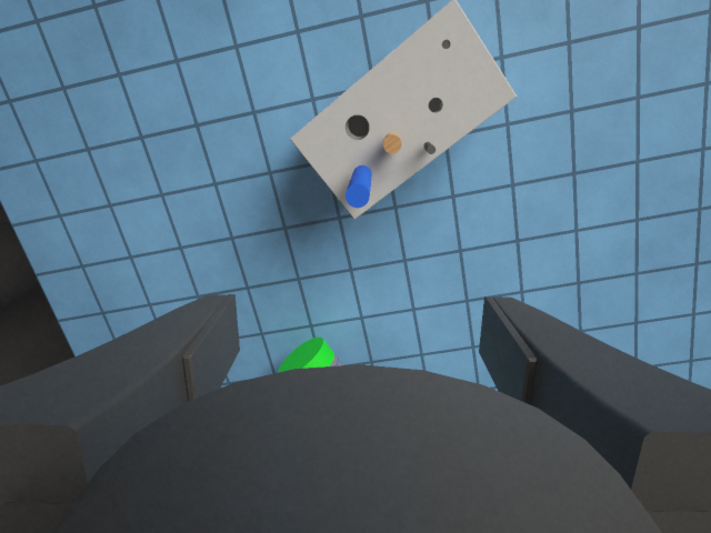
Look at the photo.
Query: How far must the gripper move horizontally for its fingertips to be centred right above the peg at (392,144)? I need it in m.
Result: 0.032
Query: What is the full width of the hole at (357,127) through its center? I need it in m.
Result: 0.014
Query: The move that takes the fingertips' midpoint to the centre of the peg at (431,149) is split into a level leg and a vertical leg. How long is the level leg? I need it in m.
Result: 0.042
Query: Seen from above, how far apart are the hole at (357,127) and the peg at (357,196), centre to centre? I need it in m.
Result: 0.027
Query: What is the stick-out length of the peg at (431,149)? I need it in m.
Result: 0.021
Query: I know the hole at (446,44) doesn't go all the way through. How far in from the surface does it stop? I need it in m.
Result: 0.004
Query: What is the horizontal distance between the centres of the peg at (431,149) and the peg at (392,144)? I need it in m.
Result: 0.021
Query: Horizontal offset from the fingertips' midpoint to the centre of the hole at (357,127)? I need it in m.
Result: 0.039
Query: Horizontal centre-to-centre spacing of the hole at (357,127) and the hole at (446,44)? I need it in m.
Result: 0.063
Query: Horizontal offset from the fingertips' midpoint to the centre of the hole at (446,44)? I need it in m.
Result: 0.089
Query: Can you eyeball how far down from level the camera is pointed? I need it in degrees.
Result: 69
